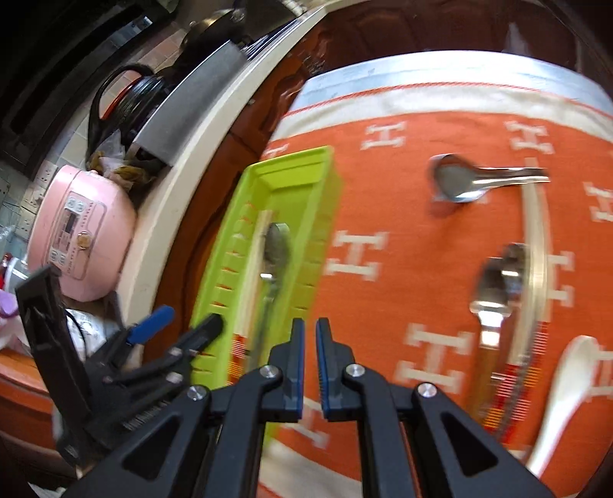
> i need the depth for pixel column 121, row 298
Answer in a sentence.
Seen from the camera, pixel column 121, row 298 lies at a depth of 28.0 centimetres.
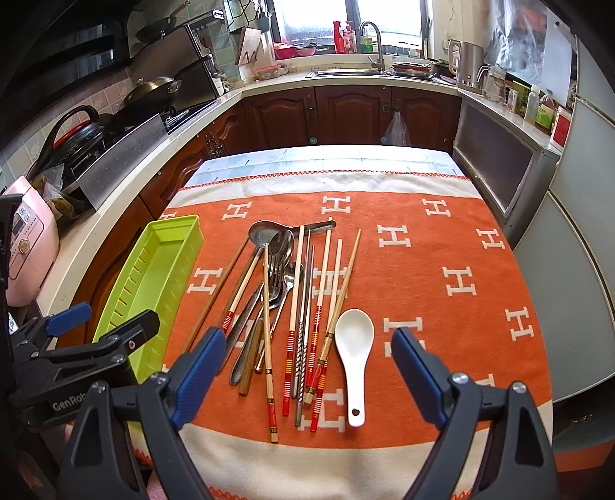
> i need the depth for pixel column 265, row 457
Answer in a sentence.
Seen from the camera, pixel column 265, row 457 lies at a depth of 16.8 centimetres.
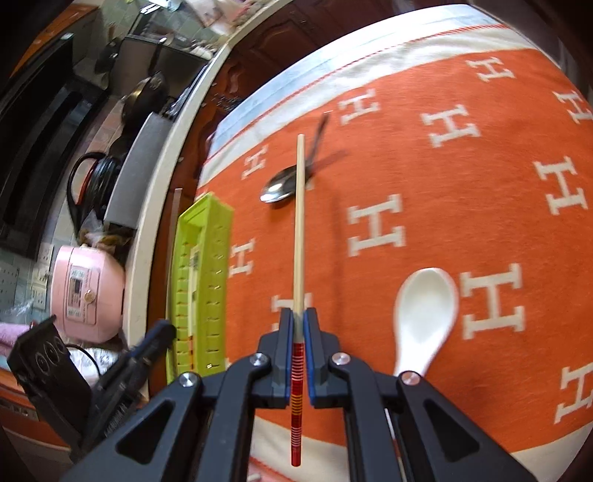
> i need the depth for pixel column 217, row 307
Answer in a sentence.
Seen from the camera, pixel column 217, row 307 lies at a depth of 27.2 centimetres.
